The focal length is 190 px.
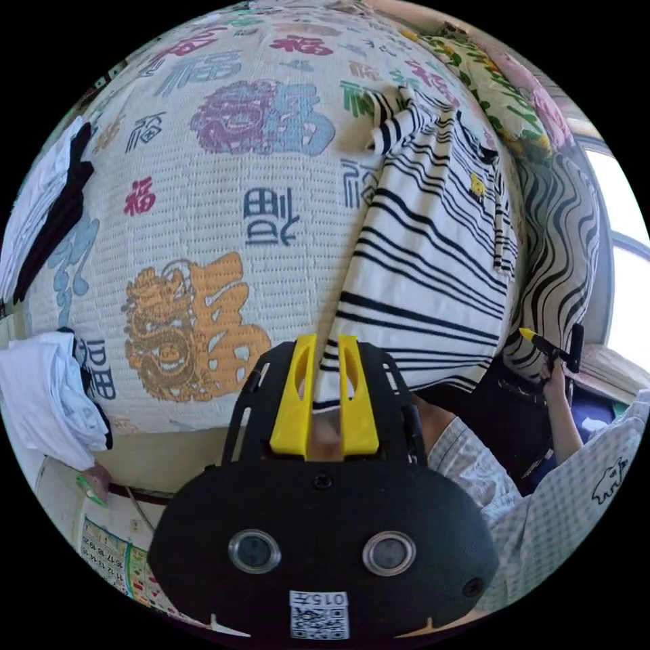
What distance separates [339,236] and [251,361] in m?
0.179

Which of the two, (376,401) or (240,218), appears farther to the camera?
(240,218)

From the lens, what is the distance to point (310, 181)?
17.6cm

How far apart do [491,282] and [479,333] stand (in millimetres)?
135

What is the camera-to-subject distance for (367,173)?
19.4 centimetres

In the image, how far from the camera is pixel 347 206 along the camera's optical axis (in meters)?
0.200

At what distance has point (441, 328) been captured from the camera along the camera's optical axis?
315mm

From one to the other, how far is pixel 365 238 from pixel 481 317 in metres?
0.371

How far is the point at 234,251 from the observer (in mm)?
174

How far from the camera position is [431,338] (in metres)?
0.311

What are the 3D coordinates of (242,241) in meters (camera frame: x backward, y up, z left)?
(-0.173, 0.095, 0.091)

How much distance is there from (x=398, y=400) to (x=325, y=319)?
0.165m

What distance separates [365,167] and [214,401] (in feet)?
1.170

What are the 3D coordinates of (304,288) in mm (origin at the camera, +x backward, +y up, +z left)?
(-211, 50, 28)

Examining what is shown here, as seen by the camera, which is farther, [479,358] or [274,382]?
[479,358]

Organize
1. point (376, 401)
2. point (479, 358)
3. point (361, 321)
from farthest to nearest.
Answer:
point (479, 358) > point (361, 321) > point (376, 401)

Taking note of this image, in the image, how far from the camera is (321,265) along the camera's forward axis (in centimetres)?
21.1

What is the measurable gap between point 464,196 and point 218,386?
1.725ft

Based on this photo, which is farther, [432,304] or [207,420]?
[432,304]

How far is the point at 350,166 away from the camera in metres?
0.184

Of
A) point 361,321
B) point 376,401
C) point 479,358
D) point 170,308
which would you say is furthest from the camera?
point 479,358

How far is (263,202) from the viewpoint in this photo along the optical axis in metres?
0.167

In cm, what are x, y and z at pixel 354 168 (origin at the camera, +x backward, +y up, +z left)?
(-18.6, 20.8, -3.2)
